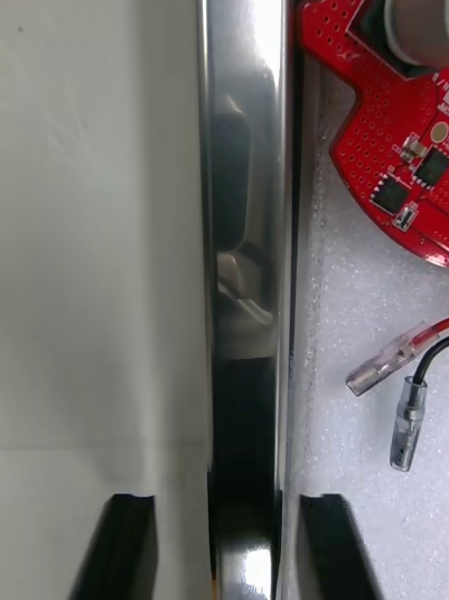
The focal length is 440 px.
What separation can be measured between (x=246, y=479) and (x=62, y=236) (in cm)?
5.9

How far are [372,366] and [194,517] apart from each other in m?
0.062

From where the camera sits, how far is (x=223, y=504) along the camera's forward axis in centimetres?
7.8

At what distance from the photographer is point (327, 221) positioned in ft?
0.292

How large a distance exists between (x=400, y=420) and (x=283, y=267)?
57 millimetres

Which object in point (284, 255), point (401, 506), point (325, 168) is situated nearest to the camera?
point (284, 255)

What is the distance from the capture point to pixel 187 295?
0.318 ft

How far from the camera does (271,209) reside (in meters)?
0.062

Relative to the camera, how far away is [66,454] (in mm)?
107

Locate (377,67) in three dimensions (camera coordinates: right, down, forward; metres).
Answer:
(0.024, -0.036, 0.067)

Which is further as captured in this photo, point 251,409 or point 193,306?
point 193,306

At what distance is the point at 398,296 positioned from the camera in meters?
0.096

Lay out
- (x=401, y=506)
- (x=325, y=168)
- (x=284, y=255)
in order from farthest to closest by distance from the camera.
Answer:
(x=401, y=506), (x=325, y=168), (x=284, y=255)

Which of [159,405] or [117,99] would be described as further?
[159,405]

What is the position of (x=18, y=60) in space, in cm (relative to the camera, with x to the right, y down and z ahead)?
(-3.7, -4.3, 7.9)

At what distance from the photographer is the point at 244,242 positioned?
0.063 m

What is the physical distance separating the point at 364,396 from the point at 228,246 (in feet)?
0.198

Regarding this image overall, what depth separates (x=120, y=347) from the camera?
0.326ft

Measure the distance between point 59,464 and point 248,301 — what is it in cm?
7.2

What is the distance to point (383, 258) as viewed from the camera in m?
0.093

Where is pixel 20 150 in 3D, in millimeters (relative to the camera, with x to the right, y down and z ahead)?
(-39, -28, 84)
